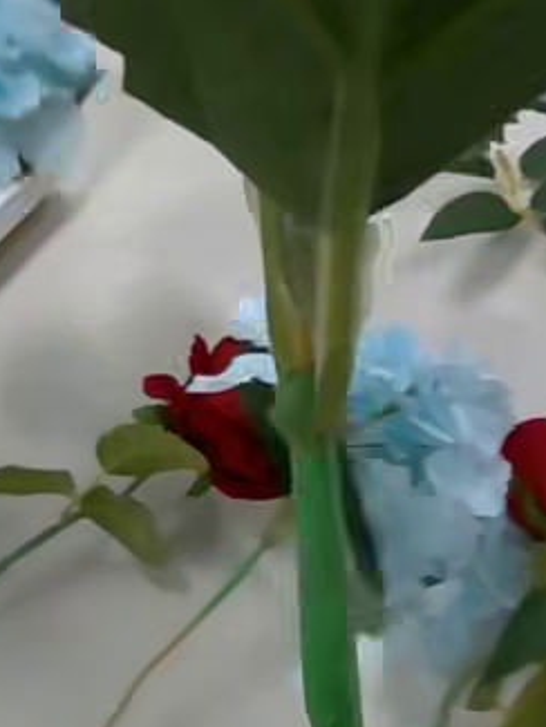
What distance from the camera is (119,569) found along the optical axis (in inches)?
17.94

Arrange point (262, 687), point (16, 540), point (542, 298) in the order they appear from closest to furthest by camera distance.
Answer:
point (262, 687) → point (542, 298) → point (16, 540)

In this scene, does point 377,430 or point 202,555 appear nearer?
point 377,430

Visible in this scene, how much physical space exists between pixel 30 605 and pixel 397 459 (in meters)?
0.25

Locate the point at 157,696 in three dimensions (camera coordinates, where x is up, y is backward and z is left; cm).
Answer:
(-15.1, -40.3, 5.2)

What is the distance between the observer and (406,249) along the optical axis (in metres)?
0.48

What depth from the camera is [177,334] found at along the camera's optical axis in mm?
537

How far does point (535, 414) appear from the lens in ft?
1.27

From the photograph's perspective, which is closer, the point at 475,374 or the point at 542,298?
the point at 475,374

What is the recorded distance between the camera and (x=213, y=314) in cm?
53.2

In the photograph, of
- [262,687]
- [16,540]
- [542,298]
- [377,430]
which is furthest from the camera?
[16,540]

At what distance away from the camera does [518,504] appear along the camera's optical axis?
31.2 centimetres

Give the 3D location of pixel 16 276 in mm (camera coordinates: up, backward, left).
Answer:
(64, -661, 187)

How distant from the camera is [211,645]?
40.4 centimetres

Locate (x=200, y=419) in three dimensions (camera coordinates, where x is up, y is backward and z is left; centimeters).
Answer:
(-2.5, -40.4, 3.3)

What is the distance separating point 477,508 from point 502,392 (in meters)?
0.06

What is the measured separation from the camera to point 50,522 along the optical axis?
499 millimetres

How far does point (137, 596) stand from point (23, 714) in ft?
0.25

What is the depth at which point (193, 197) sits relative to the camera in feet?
2.00

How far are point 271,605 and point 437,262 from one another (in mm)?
197

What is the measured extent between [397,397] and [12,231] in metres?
0.47

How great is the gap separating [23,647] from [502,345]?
0.937 ft
